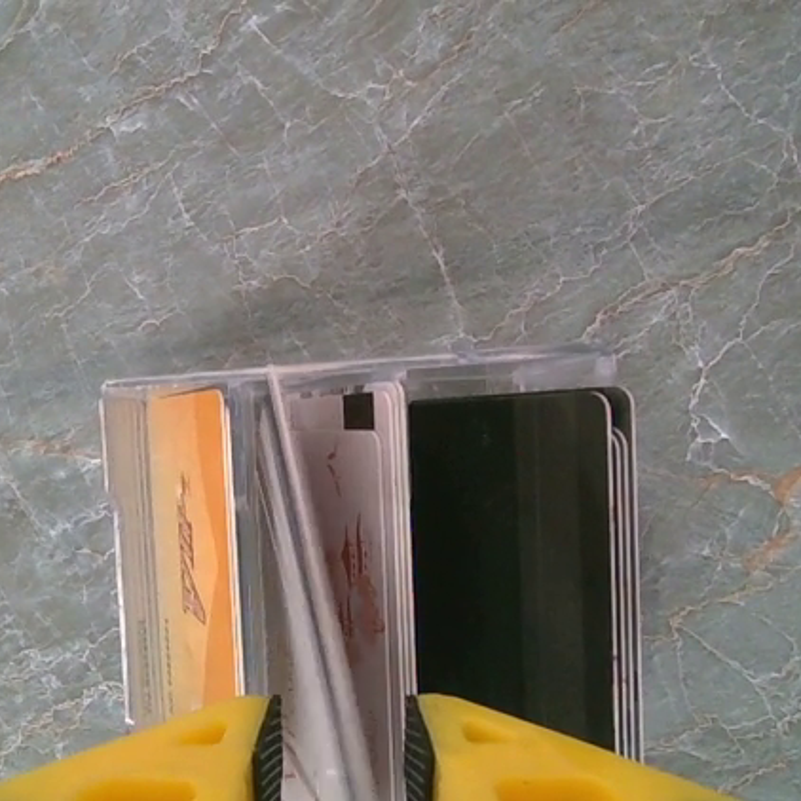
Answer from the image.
To help a person at the camera spot the orange card located at (188,422), should I tell them it's left or right of the black card located at (509,469)?
left
If the arms must not cross, with one working from the image's left and the other from its right, which object goes to the left arm, the black card located at (509,469) or the orange card located at (188,422)?
the orange card
